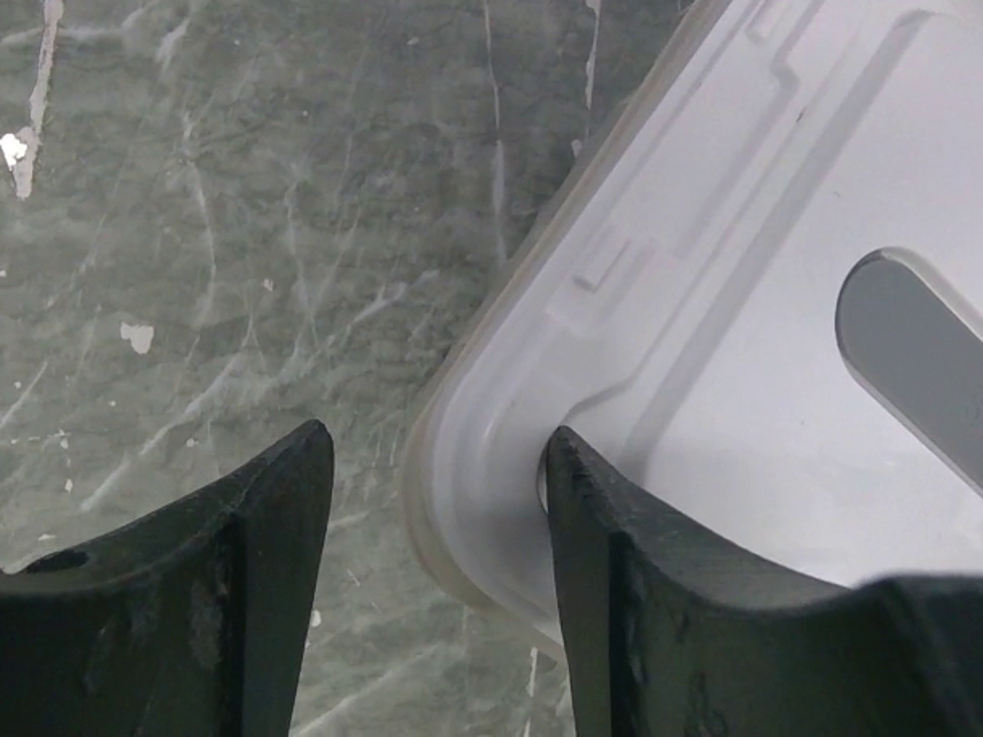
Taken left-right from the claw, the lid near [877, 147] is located 10.7cm to the right.
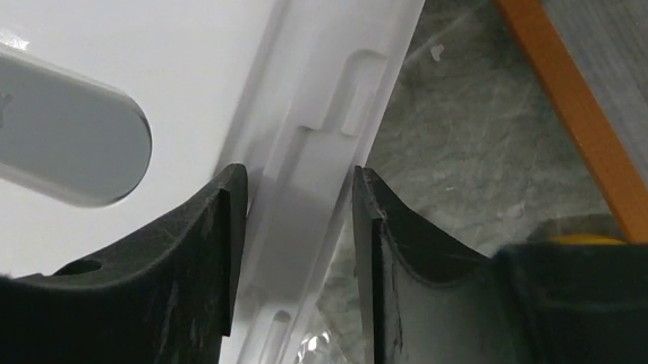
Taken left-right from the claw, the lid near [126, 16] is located 5.8cm to the left.
